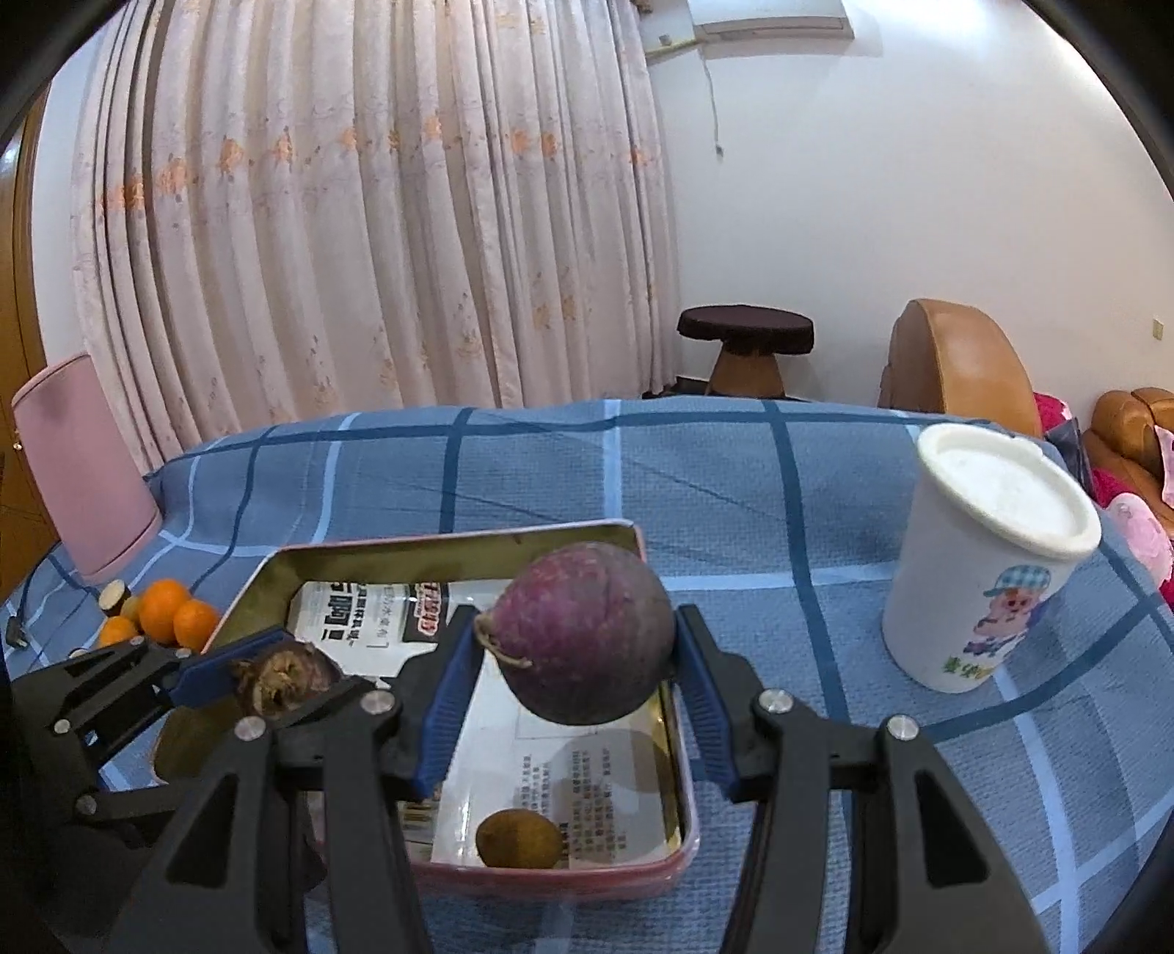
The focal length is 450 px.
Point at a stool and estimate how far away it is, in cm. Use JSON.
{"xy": [752, 332], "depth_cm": 164.2}
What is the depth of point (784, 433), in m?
0.248
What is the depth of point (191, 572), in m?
0.272
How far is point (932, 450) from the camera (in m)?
0.136
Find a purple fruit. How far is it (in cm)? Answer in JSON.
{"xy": [580, 634], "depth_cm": 9.4}
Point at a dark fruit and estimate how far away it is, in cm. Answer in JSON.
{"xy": [515, 836], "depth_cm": 10.7}
